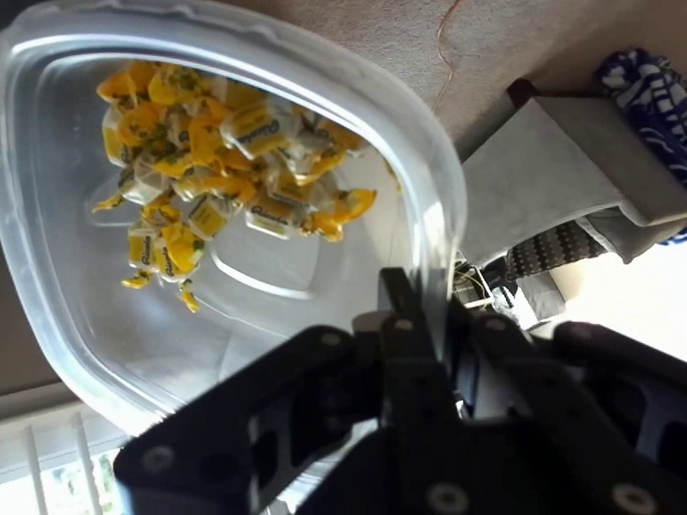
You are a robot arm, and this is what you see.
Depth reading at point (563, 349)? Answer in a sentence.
Point (563, 349) appears at a camera distance of 12.0 cm.
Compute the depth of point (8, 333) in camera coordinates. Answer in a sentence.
The z-distance from the camera to point (8, 333) is 74.7 cm.
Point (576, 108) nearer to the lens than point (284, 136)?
No
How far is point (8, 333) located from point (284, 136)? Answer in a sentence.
Point (8, 333) and point (284, 136) are 76.2 cm apart.
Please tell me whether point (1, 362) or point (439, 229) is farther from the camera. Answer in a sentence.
Between point (1, 362) and point (439, 229), the greater distance from the camera belongs to point (1, 362).
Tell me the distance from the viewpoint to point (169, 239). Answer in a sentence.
Judging by eye, point (169, 239) is 19.7 cm from the camera.
